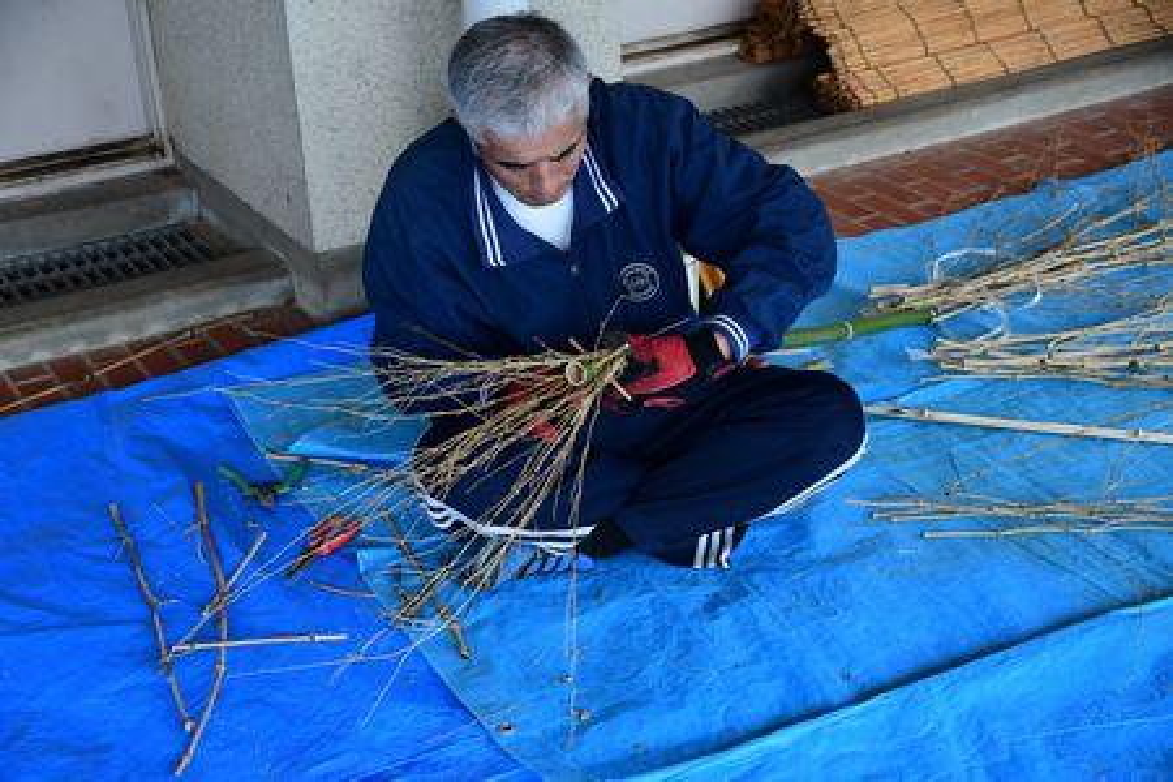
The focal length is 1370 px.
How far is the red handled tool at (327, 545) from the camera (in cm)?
285.9
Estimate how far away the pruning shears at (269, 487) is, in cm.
307.6
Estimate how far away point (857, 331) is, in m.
3.572
